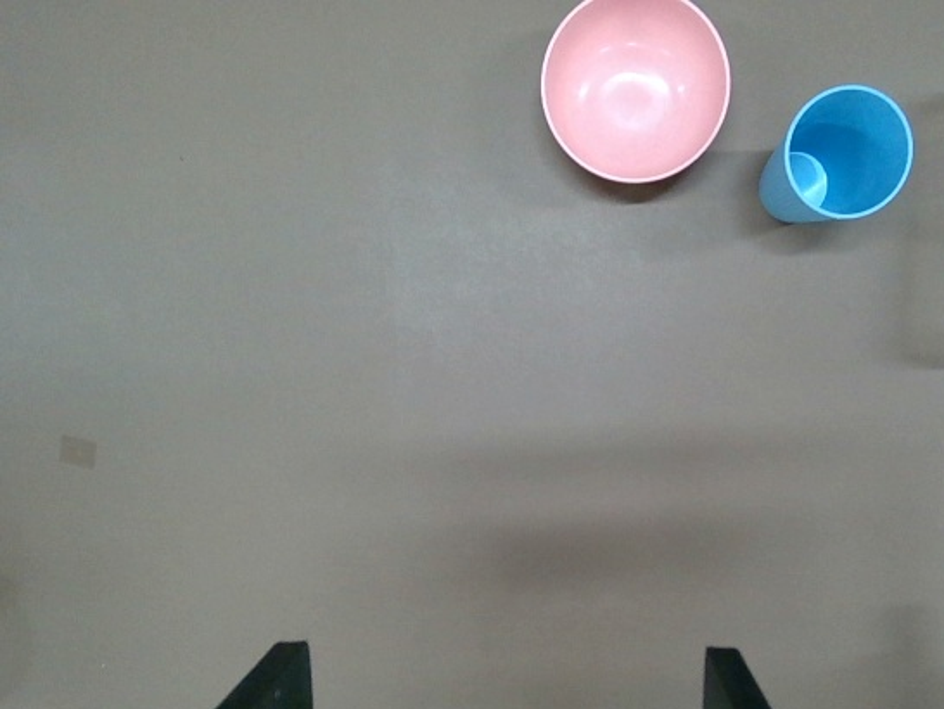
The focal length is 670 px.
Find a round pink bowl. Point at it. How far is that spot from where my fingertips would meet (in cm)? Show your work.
Where the fingertips would meet: pixel (513, 661), depth ≈ 16.4 cm
Round pink bowl: pixel (635, 70), depth ≈ 51.2 cm
Forward = object depth - fingertip depth = 51.2 - 16.4 = 34.8 cm
Right of the fingertips ≈ 7.1 cm
Down from the fingertips ≈ -32.7 cm
Total distance = √(forward² + right² + down²) = √(34.8² + 7.1² + (-32.7)²) = 48.3 cm
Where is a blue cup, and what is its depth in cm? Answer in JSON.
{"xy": [839, 165], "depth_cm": 50.6}
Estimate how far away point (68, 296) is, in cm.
55.1
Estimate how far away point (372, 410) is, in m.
0.56
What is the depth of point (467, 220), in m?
0.54
